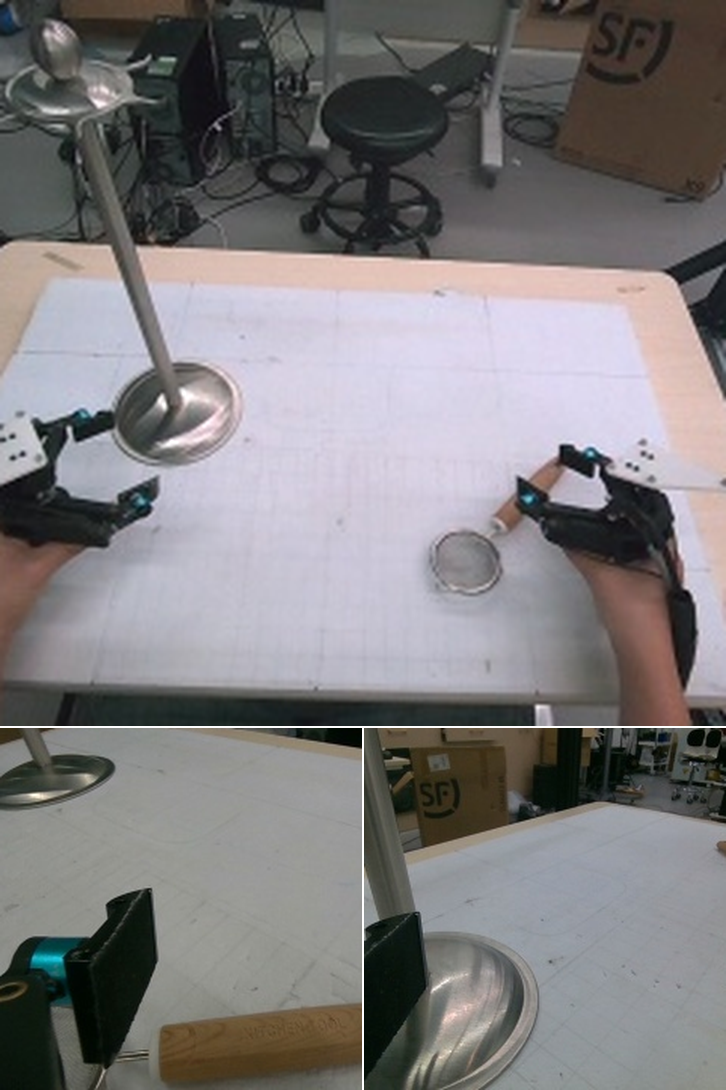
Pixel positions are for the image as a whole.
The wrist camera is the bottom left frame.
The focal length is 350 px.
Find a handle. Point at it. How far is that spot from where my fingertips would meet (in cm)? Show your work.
Where the fingertips would meet: at (260, 917), depth ≈ 11.2 cm
Handle: at (293, 1038), depth ≈ 12.9 cm
Forward = object depth - fingertip depth = 12.9 - 11.2 = 1.7 cm
Right of the fingertips ≈ 1.4 cm
Down from the fingertips ≈ 4.6 cm
Total distance = √(forward² + right² + down²) = √(1.7² + 1.4² + 4.6²) = 5.1 cm
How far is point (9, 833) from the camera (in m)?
0.315
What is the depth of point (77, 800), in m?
0.355
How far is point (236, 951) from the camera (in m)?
0.184
